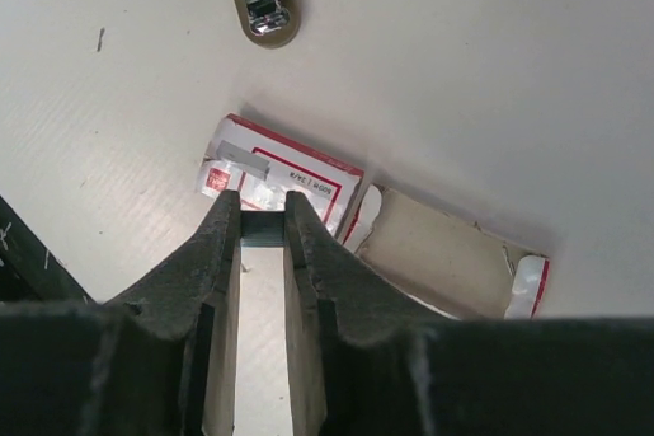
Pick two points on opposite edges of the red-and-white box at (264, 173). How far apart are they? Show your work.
True size ~ 6.7 cm
Endpoints: (207, 149), (347, 208)
Size in the image = sqrt((347 - 207)**2 + (208 - 149)**2) = 152 px
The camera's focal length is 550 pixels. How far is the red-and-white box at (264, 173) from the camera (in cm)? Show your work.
Depth = focal length * true size / size in the image = 550 * 6.7 / 152 = 24.2 cm
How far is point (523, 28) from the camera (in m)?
0.230
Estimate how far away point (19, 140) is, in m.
0.293
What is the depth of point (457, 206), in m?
0.234
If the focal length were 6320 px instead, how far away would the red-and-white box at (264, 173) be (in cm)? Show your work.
Depth = focal length * true size / size in the image = 6320 * 6.7 / 152 = 278.6 cm
